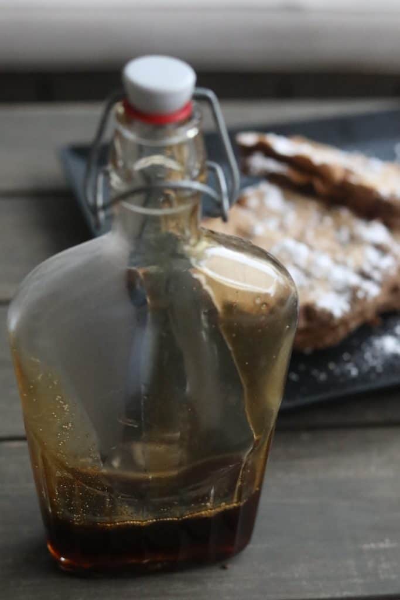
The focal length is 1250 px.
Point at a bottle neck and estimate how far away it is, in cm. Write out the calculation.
Pixel: (157, 167)
Endpoints: (153, 124), (159, 241)
Apparent span = sqrt((159 - 153)^2 + (241 - 124)^2) = 117 px
True span: about 3.8 cm
Depth = focal length * true span / apparent span = 1250 * 3.8 / 117 = 40.6 cm
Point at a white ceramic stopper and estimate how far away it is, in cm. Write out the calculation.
Pixel: (158, 84)
Endpoints: (123, 81), (194, 85)
Apparent span = sqrt((194 - 123)^2 + (85 - 81)^2) = 71 px
True span: about 2.2 cm
Depth = focal length * true span / apparent span = 1250 * 2.2 / 71 = 38.7 cm
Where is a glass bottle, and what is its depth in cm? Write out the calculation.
Pixel: (152, 368)
Endpoints: (138, 566), (170, 123)
Apparent span = sqrt((170 - 138)^2 + (566 - 123)^2) = 444 px
True span: about 16.5 cm
Depth = focal length * true span / apparent span = 1250 * 16.5 / 444 = 46.5 cm
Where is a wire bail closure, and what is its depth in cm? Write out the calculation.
Pixel: (102, 173)
Endpoints: (84, 176), (234, 158)
Apparent span = sqrt((234 - 84)^2 + (176 - 158)^2) = 151 px
True span: about 5.4 cm
Depth = focal length * true span / apparent span = 1250 * 5.4 / 151 = 44.7 cm
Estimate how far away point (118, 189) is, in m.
0.414
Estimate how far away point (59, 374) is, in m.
0.455
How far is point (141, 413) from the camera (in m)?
0.470
